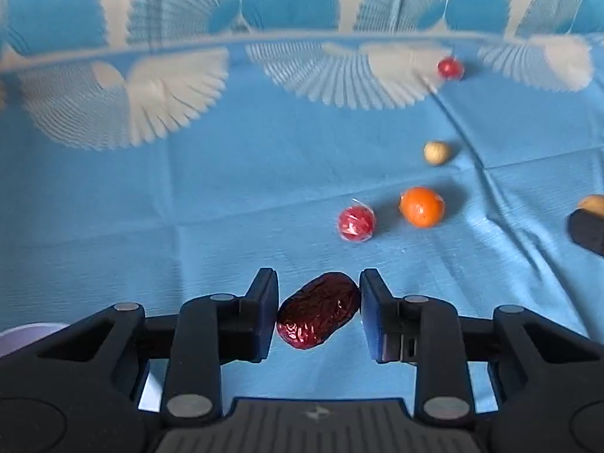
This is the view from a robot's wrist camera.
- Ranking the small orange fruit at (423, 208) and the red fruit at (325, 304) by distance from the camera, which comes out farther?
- the small orange fruit
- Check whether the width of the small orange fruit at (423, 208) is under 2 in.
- yes
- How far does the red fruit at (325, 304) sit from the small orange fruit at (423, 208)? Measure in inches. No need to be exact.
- roughly 10 in
